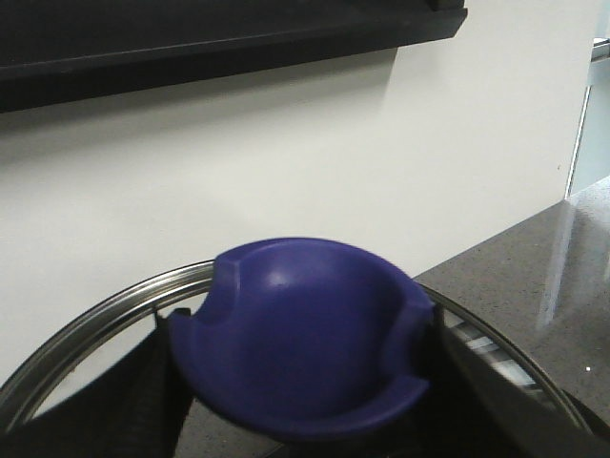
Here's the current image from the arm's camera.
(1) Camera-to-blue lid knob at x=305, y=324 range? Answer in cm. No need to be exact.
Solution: 11 centimetres
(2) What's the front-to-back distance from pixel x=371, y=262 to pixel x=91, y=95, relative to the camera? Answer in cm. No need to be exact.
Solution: 14 centimetres
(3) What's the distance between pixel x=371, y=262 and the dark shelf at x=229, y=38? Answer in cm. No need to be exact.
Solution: 23 centimetres
